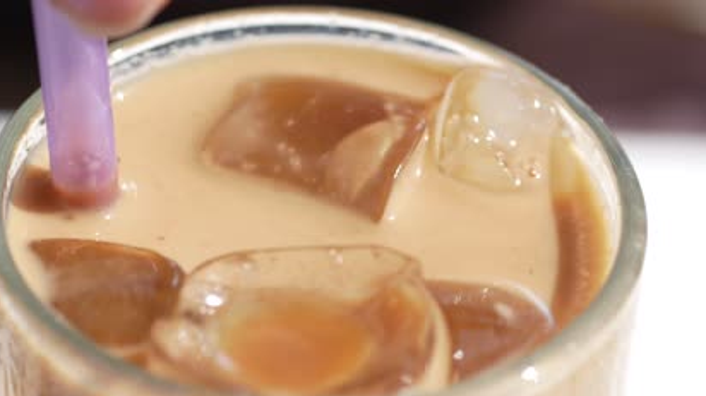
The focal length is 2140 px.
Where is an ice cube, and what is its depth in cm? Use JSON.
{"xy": [305, 326], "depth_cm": 24.0}
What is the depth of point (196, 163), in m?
0.28
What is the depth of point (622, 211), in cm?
25.8
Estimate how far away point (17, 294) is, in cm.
24.0
